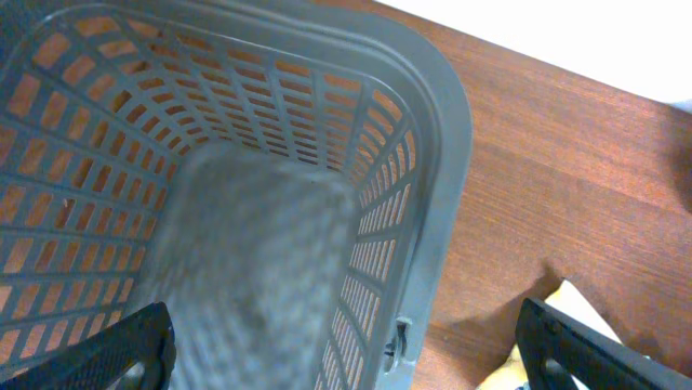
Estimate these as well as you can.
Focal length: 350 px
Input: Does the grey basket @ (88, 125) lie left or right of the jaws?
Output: left
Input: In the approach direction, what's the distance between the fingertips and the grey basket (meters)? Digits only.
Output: 0.215
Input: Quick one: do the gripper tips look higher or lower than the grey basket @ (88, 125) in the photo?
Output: lower
